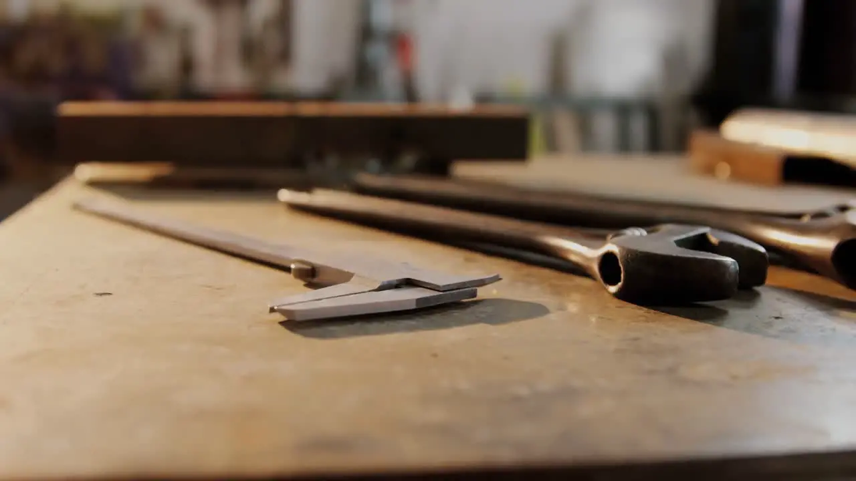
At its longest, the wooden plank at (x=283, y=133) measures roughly 15 in.
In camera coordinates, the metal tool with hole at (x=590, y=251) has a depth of 25 in.
